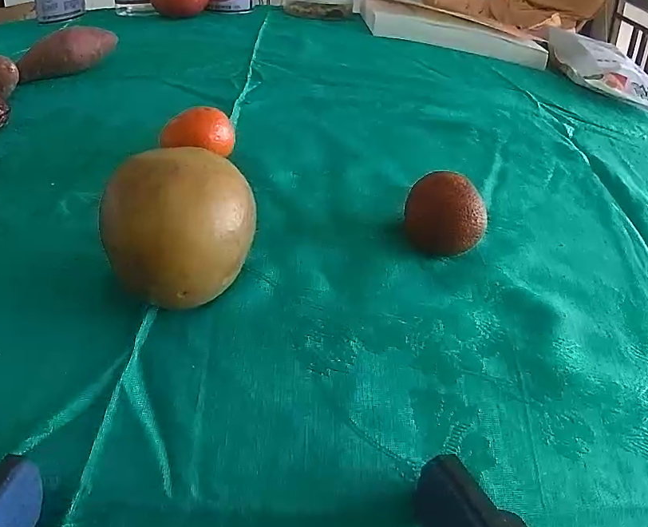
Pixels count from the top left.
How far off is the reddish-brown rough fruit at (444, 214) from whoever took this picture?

175 mm

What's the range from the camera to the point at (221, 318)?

148 mm

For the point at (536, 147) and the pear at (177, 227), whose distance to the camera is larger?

The point at (536, 147)

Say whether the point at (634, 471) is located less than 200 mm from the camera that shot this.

Yes

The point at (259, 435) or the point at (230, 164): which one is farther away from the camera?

The point at (230, 164)

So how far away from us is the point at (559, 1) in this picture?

1886 mm

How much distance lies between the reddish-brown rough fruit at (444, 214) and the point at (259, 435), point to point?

103 mm

